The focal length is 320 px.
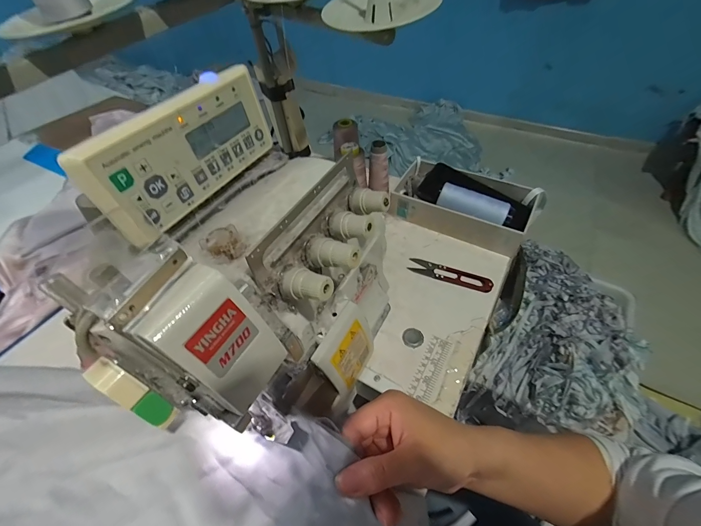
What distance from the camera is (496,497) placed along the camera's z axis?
28.0 centimetres

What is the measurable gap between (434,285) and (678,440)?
123.4cm

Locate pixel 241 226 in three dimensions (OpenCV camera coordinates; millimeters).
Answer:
(-86, -28, 250)

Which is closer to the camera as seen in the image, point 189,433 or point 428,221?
point 189,433

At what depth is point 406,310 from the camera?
43.4cm

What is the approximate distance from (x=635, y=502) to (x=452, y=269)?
0.29m

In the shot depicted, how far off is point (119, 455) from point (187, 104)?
9.25 inches

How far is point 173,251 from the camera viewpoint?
0.17 meters

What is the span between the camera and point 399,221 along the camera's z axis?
0.54m

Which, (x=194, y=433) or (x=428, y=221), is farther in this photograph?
(x=428, y=221)

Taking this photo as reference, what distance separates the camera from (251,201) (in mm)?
272

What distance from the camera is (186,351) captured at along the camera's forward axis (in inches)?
6.23

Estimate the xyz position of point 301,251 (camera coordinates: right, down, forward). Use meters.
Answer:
(-0.038, -0.008, 0.243)

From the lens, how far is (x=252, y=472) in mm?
222

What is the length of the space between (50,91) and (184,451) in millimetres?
2257

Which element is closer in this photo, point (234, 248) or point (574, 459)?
point (234, 248)

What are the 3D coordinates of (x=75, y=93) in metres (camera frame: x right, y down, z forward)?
(-1.491, -0.917, 1.721)

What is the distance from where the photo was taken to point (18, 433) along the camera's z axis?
0.575 feet

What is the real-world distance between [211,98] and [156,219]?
0.325 ft

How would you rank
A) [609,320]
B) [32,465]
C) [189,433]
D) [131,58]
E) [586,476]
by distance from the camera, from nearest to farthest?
1. [32,465]
2. [189,433]
3. [586,476]
4. [609,320]
5. [131,58]

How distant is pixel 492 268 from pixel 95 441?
0.47 m

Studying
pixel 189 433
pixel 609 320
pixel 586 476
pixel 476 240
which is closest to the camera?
pixel 189 433

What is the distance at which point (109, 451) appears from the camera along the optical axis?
0.20m
